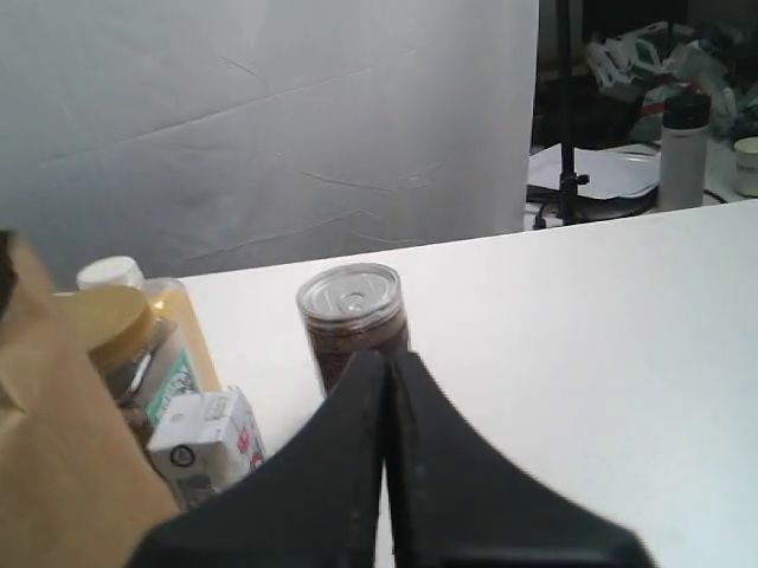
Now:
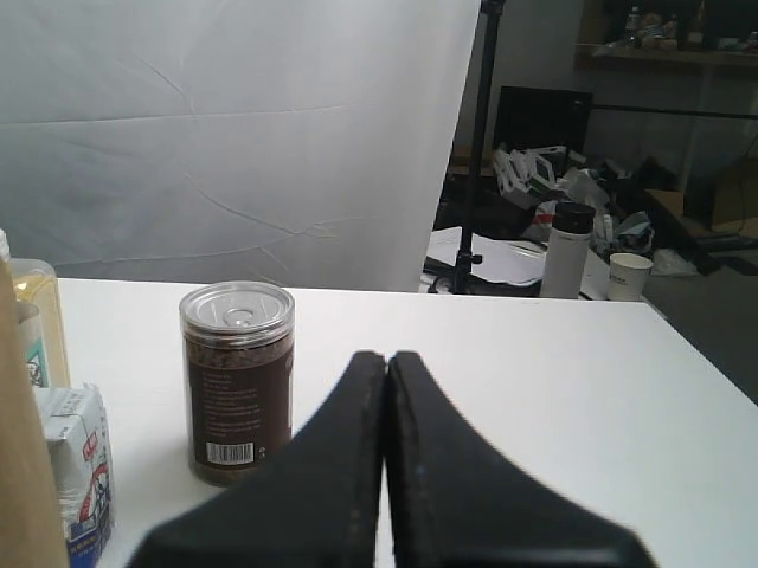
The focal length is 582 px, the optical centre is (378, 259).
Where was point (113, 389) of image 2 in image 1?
[256, 376]
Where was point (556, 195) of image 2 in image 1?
[663, 80]
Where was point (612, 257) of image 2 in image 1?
[738, 144]
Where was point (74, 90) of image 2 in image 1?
[163, 98]
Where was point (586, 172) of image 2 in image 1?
[696, 44]
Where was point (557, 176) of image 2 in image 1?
[662, 58]
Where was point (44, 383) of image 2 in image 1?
[195, 388]
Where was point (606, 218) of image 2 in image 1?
[727, 92]
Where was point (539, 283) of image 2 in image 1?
[656, 190]
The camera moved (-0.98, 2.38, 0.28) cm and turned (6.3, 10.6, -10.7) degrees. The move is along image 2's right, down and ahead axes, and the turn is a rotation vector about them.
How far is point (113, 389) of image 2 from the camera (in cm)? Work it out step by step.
Same point in image 1: (256, 376)
Lens distortion: small
Corrected for the turn = (256, 376) rotated by (-6.3, -10.6, 10.7) degrees = (105, 416)
Disparity in y = 416 - 389 = 27 px
Pixels from centre = 416 - 259 = 157 px
Depth = (focal length * move down - pixels from centre * move ahead) / disparity = (582 * 2.38 - 157 * 0.28) / 27 = (1385.16 - 43.96) / 27 = 1341.2 / 27 = 49.7 cm
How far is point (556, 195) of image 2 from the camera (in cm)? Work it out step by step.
Same point in image 1: (663, 80)
Lens distortion: small
Corrected for the turn = (663, 80) rotated by (-6.3, -10.6, 10.7) degrees = (555, 199)
Disparity in y = 199 - 195 = 4 px, too small to triangulate
Depth: about 282.3 cm
